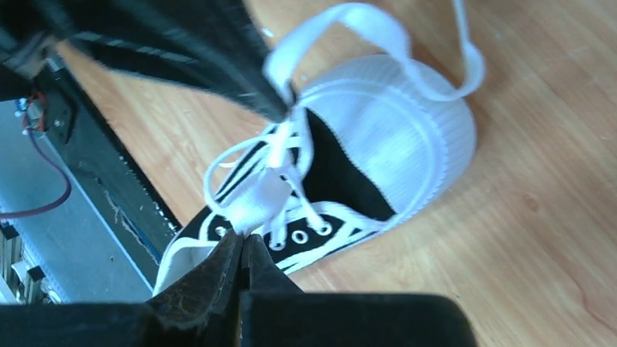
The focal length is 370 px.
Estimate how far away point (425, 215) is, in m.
0.214
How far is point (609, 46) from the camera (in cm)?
14.3
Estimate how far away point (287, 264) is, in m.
0.215
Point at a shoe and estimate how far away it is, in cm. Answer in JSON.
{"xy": [347, 167], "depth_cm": 18.8}
